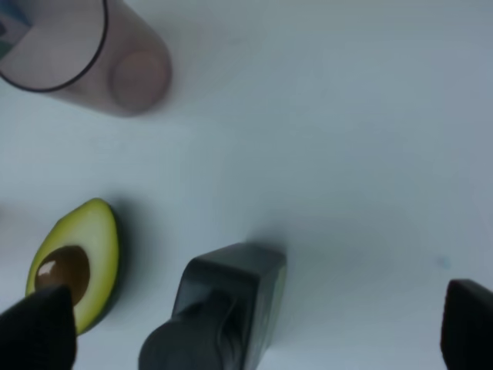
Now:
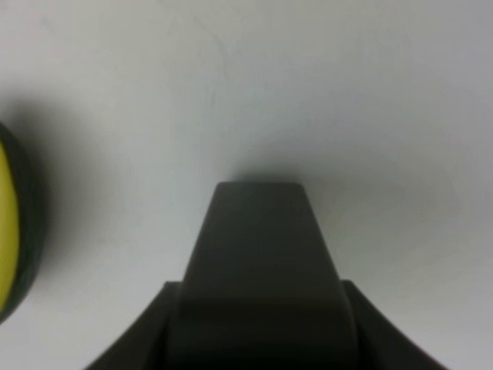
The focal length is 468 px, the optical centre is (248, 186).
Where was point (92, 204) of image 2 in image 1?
[150, 263]
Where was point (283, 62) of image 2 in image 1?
[270, 184]
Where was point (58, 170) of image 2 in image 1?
[133, 241]
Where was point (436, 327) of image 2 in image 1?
[363, 358]
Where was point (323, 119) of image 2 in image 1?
[291, 218]
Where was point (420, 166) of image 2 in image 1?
[349, 248]
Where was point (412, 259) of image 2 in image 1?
[346, 309]
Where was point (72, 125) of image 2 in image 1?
[146, 214]
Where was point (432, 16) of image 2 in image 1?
[351, 164]
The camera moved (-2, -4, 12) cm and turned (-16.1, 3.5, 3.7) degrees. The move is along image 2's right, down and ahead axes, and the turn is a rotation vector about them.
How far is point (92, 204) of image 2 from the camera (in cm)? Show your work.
In image 1: (150, 263)
Lens distortion: small
With the camera's turn undone = (150, 263) rotated by (16.1, -3.5, -3.7) degrees = (121, 138)
Shift in y = 138 − 204 = -66 px
Pixels from centre = 138 − 186 = -48 px
Depth = (focal length × move down − pixels from centre × move ahead) / shift = (468 × (-4) − (-48) × 12) / (-66) = (-1872 − (-576)) / (-66) = -1296 / (-66) = 19.6 cm
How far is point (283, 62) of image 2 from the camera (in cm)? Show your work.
In image 1: (270, 184)
Lens distortion: small
With the camera's turn undone = (270, 184) rotated by (16.1, -3.5, -3.7) degrees = (237, 48)
Shift in x = 237 − 283 = -46 px
Pixels from centre = 237 − 248 = -11 px
Depth = (focal length × move right − pixels from centre × move ahead) / shift = (468 × (-2) − (-11) × 12) / (-46) = (-936 − (-132)) / (-46) = -804 / (-46) = 17.5 cm
